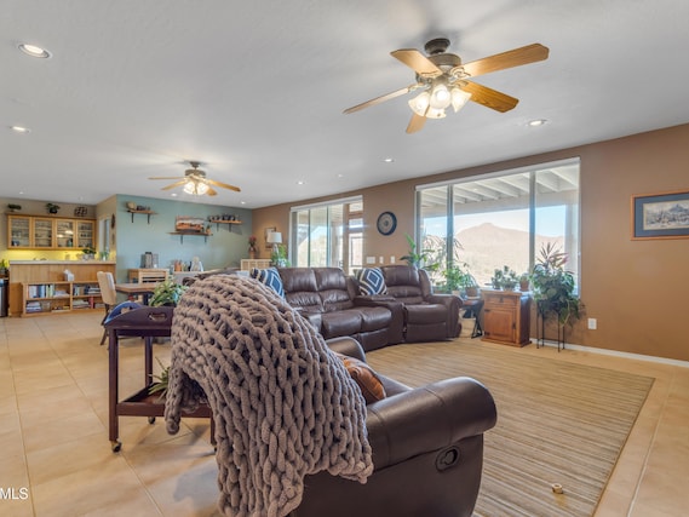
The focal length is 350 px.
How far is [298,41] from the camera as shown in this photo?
230 centimetres

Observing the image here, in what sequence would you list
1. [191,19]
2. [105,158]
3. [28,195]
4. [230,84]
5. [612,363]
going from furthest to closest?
[28,195] → [105,158] → [612,363] → [230,84] → [191,19]

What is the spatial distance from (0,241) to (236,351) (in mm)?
10580

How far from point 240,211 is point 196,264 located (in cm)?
205

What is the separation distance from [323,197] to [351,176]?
1.98 metres

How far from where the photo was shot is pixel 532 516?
155 cm

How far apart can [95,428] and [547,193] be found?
5485 mm

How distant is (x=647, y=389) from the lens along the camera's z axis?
3083 millimetres

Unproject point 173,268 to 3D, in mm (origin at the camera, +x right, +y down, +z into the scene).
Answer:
(-4122, 233, 8316)

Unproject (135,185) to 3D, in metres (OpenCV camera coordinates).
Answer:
(-4.11, -1.42, 6.73)

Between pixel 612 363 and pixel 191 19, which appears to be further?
pixel 612 363

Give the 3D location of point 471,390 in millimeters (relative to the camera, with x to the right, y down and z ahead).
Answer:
(460, 480, 1305)

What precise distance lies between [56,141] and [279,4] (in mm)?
3778

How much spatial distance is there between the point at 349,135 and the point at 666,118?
315 centimetres

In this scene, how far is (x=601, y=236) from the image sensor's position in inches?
170

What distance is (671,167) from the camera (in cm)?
388

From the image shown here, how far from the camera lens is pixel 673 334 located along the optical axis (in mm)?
3857

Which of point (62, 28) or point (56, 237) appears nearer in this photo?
point (62, 28)

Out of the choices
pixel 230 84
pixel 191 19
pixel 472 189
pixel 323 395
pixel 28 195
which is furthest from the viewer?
pixel 28 195

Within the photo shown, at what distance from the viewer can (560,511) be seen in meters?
1.59

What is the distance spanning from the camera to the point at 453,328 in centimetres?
484

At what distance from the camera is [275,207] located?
921 cm

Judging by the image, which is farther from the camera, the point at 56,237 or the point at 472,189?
the point at 56,237
